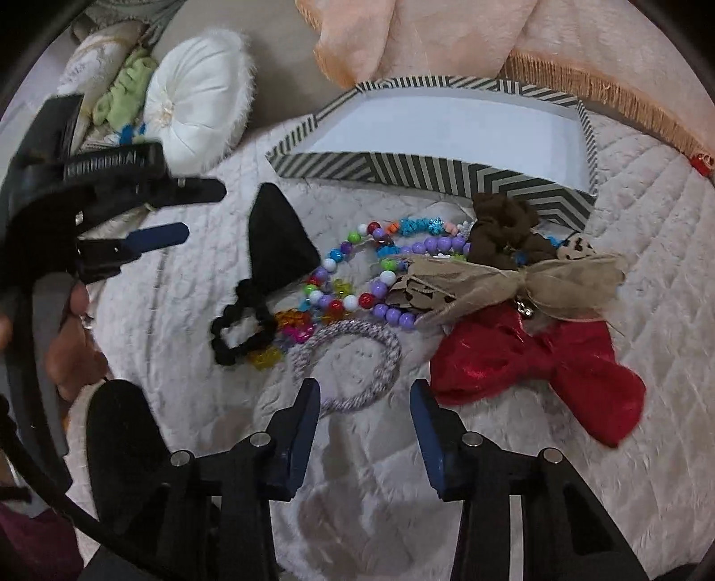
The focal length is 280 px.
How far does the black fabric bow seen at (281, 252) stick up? 3.7 centimetres.
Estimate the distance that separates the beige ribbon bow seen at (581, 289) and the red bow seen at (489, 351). 5.7 centimetres.
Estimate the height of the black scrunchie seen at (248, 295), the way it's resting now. 1.9 centimetres.
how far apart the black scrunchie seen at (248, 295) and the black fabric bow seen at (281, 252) 4.0 centimetres.
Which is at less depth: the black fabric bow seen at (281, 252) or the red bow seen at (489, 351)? The red bow.
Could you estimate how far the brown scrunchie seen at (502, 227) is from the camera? 14.1 centimetres.
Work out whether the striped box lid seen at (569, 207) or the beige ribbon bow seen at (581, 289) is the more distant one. The striped box lid.
